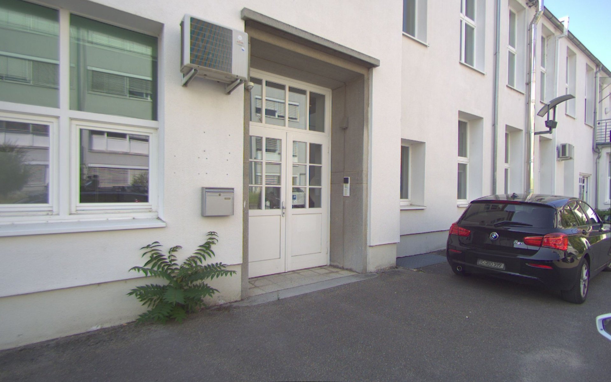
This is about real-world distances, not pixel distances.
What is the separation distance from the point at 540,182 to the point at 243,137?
13.1 m

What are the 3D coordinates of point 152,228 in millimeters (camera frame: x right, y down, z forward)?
(-1663, 358, 3357)

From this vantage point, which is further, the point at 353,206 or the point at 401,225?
the point at 401,225

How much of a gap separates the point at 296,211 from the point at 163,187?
252 cm

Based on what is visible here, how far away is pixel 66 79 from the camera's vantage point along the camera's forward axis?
3112mm

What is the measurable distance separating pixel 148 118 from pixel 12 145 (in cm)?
692

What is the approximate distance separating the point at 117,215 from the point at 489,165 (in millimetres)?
9560

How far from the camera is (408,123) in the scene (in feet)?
22.7

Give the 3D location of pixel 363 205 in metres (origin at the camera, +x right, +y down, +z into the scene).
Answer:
(0.97, 0.20, 5.44)

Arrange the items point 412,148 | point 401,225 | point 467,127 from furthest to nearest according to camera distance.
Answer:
point 467,127, point 412,148, point 401,225

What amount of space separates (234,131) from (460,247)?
382 centimetres

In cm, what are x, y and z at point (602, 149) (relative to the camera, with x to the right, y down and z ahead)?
(1451, -208, 1545)

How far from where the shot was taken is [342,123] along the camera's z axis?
5.60m

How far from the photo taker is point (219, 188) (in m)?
3.70

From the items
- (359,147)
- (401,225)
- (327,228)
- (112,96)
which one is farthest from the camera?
(401,225)

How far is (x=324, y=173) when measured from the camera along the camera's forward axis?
5920mm

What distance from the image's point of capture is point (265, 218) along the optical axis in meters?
5.16

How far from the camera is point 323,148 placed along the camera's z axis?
19.2 ft

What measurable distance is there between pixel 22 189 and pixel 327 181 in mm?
4289

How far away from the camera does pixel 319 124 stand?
5973 millimetres

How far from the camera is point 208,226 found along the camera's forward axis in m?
3.72

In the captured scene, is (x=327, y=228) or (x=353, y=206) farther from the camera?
(x=327, y=228)
